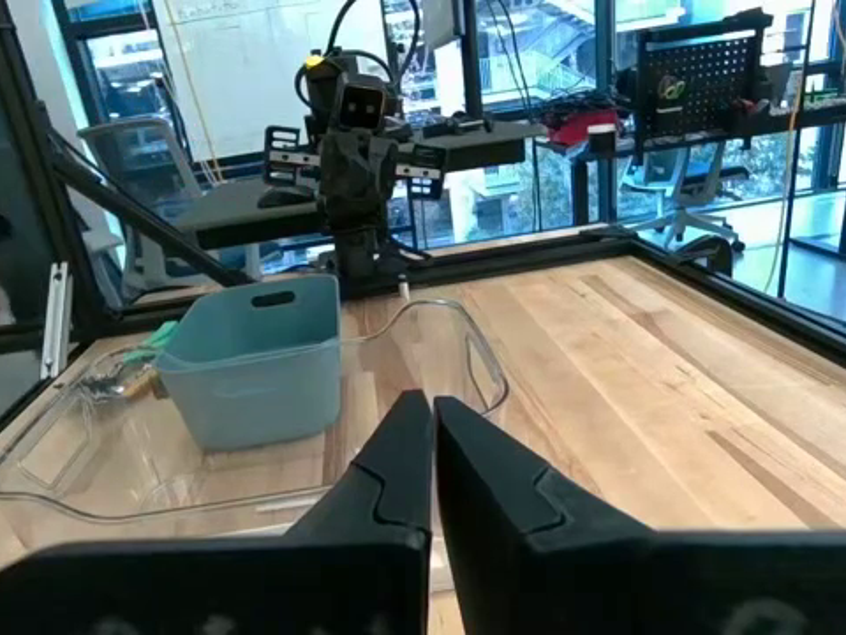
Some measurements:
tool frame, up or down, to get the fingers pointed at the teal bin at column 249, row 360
down
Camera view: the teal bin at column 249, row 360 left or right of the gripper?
left
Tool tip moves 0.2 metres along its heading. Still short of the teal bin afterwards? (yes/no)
yes
